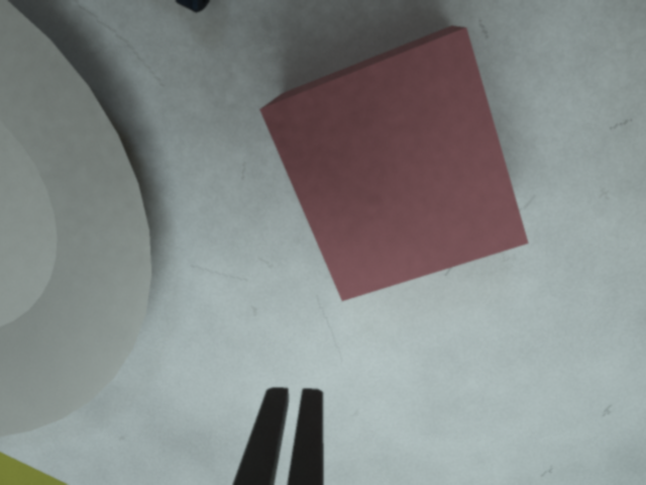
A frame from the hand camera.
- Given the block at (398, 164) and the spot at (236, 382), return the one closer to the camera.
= block at (398, 164)
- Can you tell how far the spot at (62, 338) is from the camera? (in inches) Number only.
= 6.8
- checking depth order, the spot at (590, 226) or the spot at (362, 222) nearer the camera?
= spot at (362, 222)
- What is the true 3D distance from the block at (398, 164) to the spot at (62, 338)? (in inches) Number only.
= 4.6
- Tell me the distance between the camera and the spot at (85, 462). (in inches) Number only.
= 8.1
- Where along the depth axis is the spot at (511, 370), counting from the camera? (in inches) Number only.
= 6.8
